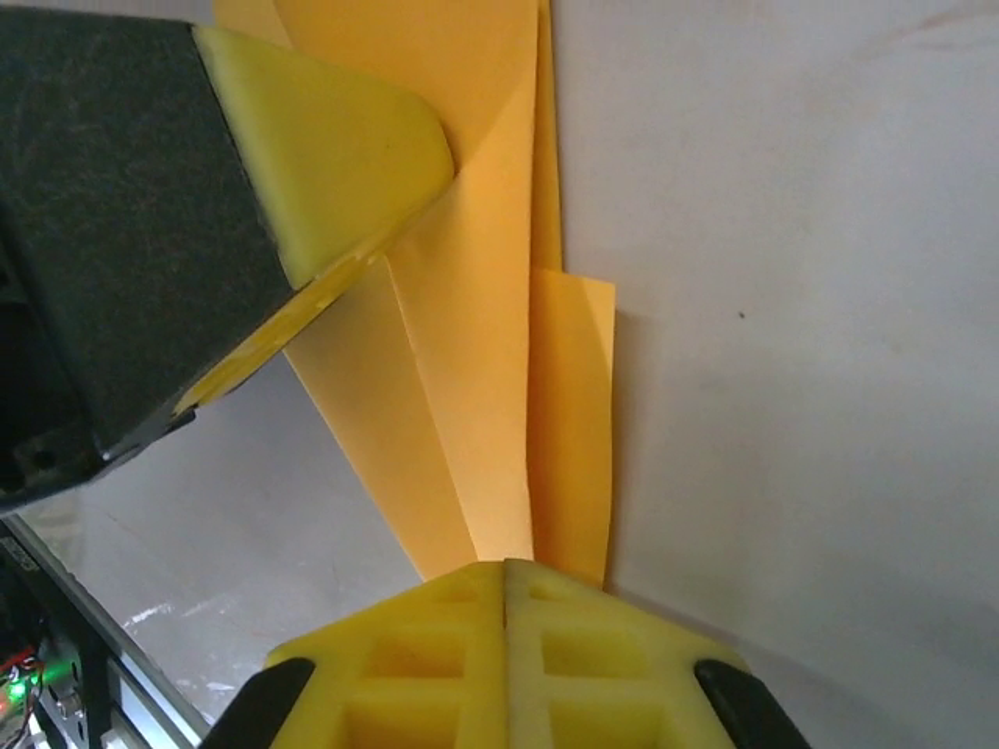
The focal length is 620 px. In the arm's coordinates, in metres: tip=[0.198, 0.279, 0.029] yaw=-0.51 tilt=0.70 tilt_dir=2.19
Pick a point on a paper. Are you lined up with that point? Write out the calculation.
Paper: pixel (484, 344)
Going straight down, the gripper lands at: (563, 553)
Error right in the picture ≈ -0.016 m
Error up in the picture ≈ 0.036 m
Picture right, in the arm's axes = (cos(yaw), sin(yaw)) = (cos(-0.51), sin(-0.51)) = (0.873, -0.488)
Picture up, in the arm's axes = (-sin(yaw), cos(yaw)) = (0.488, 0.873)
Move = error right * picture right + error up * picture up = -0.016 * (0.873, -0.488) + 0.036 * (0.488, 0.873) = (0.004, 0.039) m
Target = tip + move = (0.198, 0.279) + (0.004, 0.039) = (0.202, 0.318) m
Distance to move = sqrt(0.004^2 + 0.039^2) = 0.039 m
Lined up (within 0.02 m)? 0.039 >= 0.02, so no
